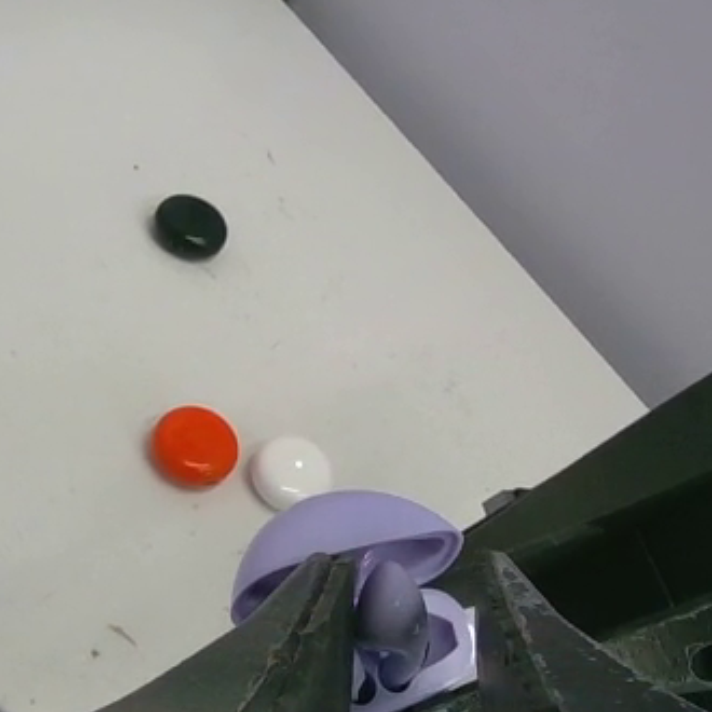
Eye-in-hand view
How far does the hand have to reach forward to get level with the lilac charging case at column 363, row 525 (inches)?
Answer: Approximately 0.4 in.
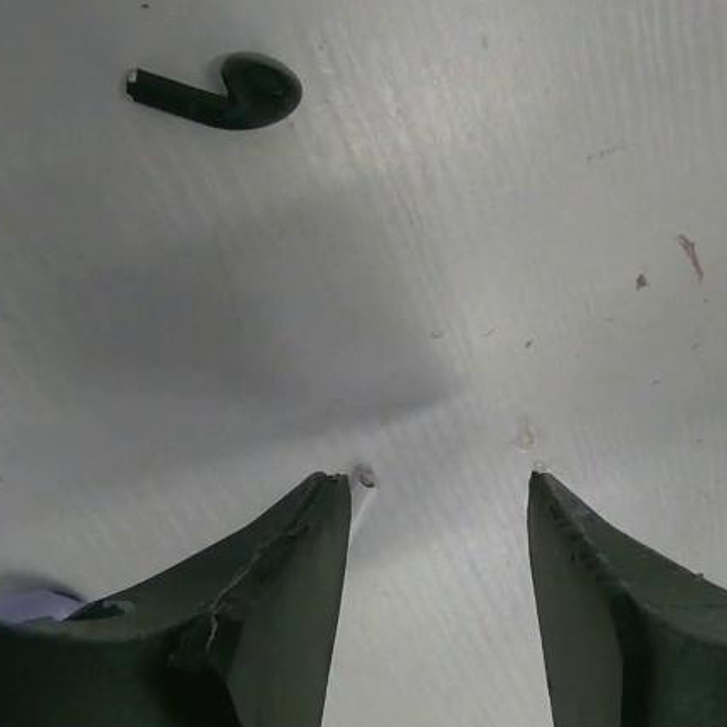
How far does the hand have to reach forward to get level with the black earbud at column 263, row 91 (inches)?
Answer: Approximately 1.8 in.
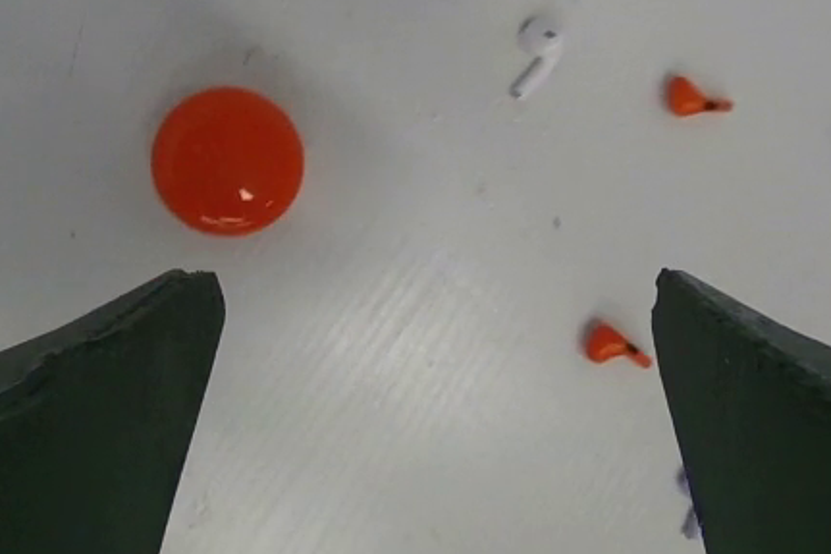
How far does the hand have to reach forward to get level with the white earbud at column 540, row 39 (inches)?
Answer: Approximately 5.8 in.
